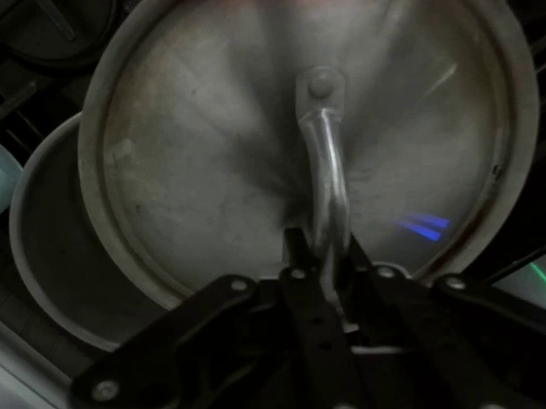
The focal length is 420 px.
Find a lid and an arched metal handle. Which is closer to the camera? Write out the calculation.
Lid: at (193, 158), depth ≈ 17.4 cm
Arched metal handle: at (320, 81), depth ≈ 15.1 cm
Comparison: 15.1 < 17.4
Closer to the camera: arched metal handle
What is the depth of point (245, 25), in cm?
15.0
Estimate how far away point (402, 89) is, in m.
0.160
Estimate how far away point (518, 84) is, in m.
0.157
